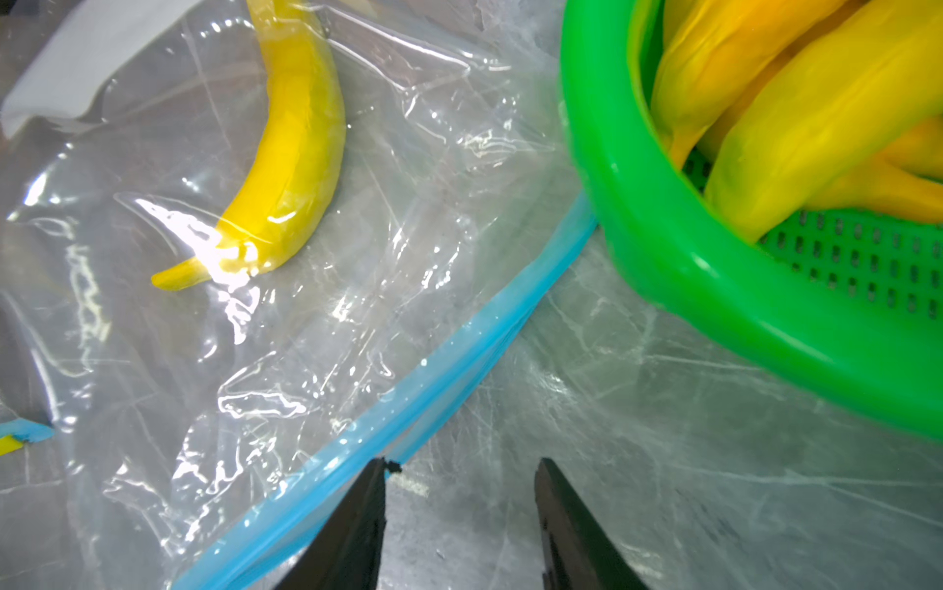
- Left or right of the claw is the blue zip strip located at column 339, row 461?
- That's left.
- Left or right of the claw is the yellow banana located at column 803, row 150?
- That's right.
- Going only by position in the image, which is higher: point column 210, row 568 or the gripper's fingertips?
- The gripper's fingertips are higher in the image.
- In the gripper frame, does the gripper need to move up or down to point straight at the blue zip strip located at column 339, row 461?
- The gripper should go down.
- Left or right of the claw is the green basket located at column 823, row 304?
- That's right.
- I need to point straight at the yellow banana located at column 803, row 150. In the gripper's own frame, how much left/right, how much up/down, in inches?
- Shift 3.7 in to the right and 3.1 in up.
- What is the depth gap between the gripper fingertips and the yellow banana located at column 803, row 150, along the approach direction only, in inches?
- 1.4 in ahead.
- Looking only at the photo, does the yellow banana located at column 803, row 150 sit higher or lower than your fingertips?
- The yellow banana located at column 803, row 150 is higher in the photo.
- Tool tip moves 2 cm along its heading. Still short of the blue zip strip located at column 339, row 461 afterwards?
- yes
